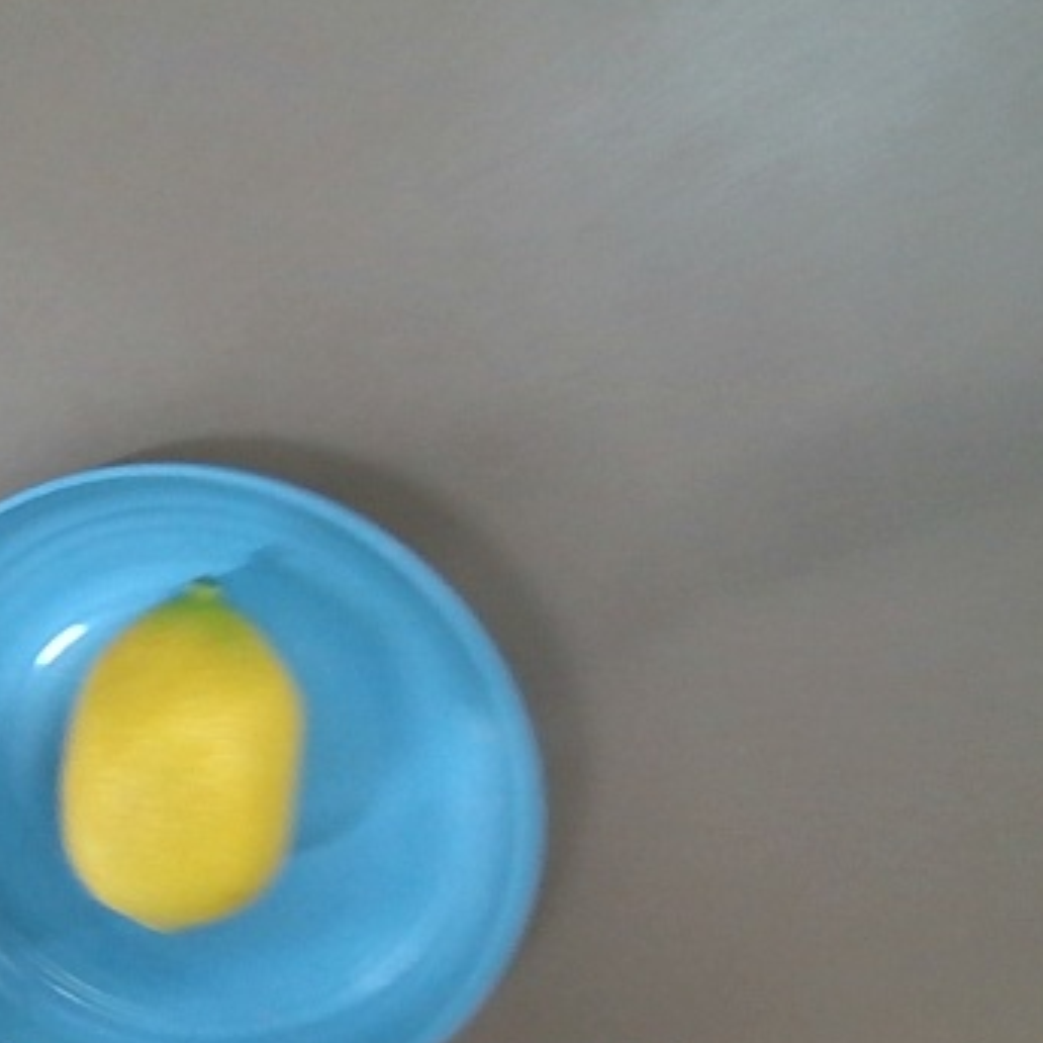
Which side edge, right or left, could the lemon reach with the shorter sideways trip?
left

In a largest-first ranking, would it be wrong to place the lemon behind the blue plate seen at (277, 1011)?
no

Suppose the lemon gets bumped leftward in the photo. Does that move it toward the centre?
no

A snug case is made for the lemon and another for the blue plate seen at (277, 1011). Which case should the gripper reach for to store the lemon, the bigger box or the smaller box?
the smaller box

